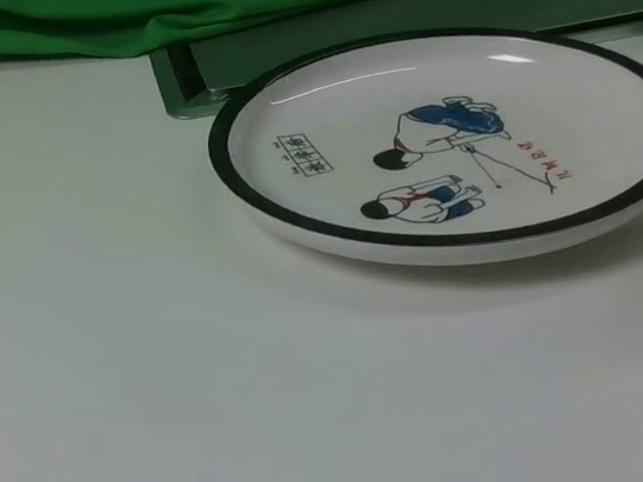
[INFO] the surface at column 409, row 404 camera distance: 0.339 m
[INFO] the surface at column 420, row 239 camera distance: 0.375 m
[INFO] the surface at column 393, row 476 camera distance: 0.313 m
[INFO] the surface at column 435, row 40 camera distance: 0.516 m
